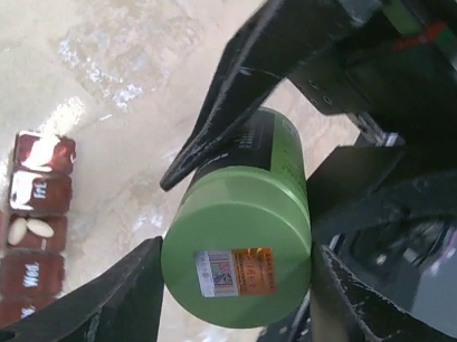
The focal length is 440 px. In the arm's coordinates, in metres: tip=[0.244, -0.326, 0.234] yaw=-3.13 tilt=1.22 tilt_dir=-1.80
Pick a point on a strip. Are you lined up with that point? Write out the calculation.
Strip: pixel (36, 233)
Going straight down, the gripper lands at: (236, 251)
Error right in the image: about -0.040 m
Error up in the image: about 0.035 m
Image right, in the arm's axes = (cos(yaw), sin(yaw)) = (cos(-3.13), sin(-3.13)) = (-1.000, -0.012)
Image up, in the arm's axes = (-sin(yaw), cos(yaw)) = (0.012, -1.000)
Move = error right * image right + error up * image up = -0.040 * (-1.000, -0.012) + 0.035 * (0.012, -1.000) = (0.040, -0.035) m
Target = tip + move = (0.244, -0.326) + (0.040, -0.035) = (0.284, -0.361) m
Distance to move = sqrt(0.040^2 + (-0.035)^2) = 0.053 m
Lined up (within 0.02 m)? 0.053 >= 0.02, so no
